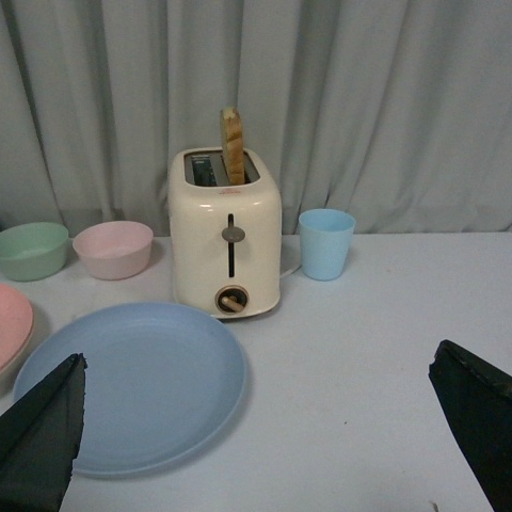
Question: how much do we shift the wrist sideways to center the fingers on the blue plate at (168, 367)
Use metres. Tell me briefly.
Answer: For the blue plate: 0.051 m left.

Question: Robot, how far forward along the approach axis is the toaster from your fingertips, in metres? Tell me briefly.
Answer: Close to 0.335 m.

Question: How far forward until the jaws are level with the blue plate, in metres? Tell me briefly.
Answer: 0.262 m along the approach axis.

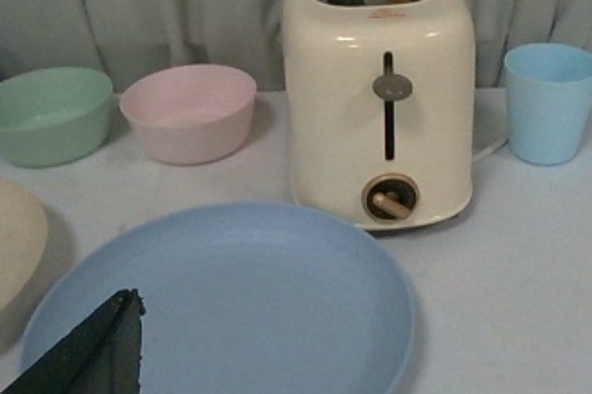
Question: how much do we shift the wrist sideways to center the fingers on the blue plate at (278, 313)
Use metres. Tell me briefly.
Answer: For the blue plate at (278, 313): 0.054 m left.

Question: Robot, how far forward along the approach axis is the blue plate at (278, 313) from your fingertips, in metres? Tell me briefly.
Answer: Close to 0.262 m.

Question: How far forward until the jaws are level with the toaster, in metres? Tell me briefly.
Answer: 0.336 m along the approach axis.

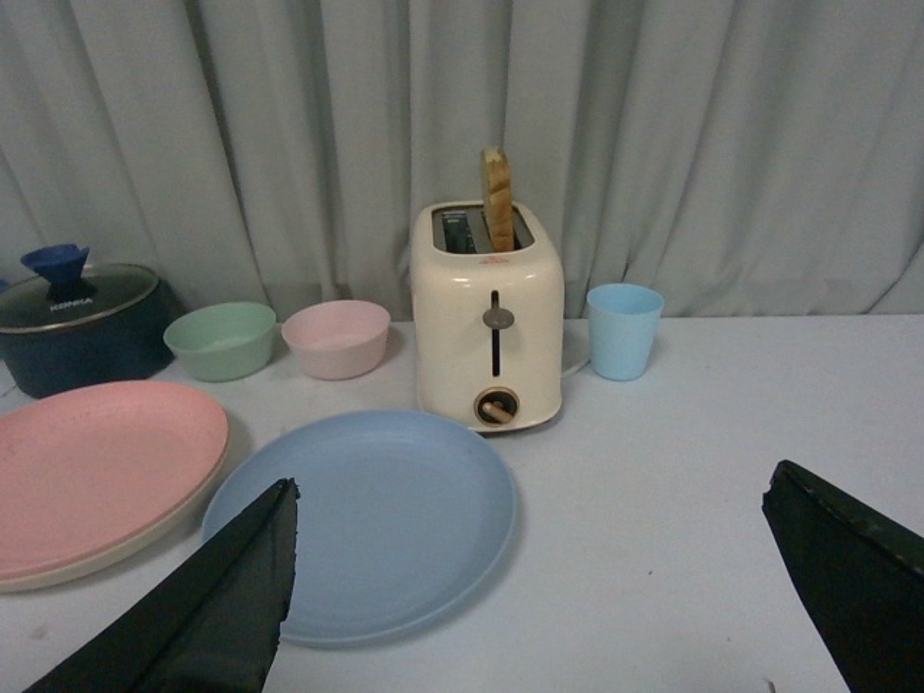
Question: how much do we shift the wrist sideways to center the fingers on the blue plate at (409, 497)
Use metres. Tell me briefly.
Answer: For the blue plate at (409, 497): 0.051 m left.

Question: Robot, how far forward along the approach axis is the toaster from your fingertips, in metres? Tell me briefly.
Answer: Close to 0.335 m.

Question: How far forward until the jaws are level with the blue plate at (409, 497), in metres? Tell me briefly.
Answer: 0.263 m along the approach axis.

